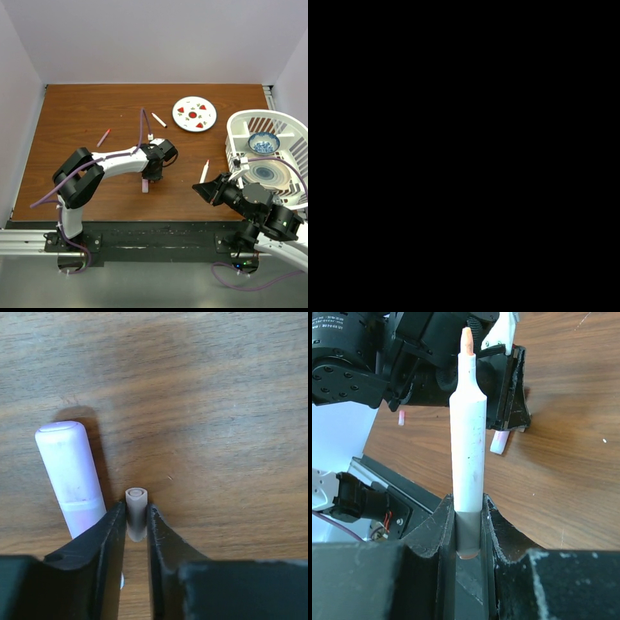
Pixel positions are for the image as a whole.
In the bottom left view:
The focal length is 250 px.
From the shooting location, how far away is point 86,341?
0.112 m

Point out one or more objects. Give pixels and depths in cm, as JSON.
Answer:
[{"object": "small greyish pen cap", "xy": [137, 505], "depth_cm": 13.8}, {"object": "pink marker", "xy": [72, 479], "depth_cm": 12.2}]

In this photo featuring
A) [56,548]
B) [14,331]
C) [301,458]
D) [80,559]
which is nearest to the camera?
[80,559]

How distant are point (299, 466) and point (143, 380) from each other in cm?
9.6

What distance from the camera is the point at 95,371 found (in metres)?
0.117

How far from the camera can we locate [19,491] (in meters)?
0.145

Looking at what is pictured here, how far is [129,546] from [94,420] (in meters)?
0.085

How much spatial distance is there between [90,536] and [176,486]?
64mm

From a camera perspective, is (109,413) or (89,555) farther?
(109,413)

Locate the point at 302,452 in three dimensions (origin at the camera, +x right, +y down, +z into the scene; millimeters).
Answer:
(80, -7, 135)

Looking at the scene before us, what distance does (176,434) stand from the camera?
13.0cm

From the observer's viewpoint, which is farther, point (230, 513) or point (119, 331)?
point (230, 513)

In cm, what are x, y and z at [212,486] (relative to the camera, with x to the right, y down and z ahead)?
(3.3, 1.2, 14.3)

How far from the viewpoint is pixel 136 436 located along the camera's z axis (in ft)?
0.428

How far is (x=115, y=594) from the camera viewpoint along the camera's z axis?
0.098 metres

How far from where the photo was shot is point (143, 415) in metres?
0.126

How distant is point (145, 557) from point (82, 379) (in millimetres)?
117

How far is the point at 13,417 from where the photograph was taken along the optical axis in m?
0.126
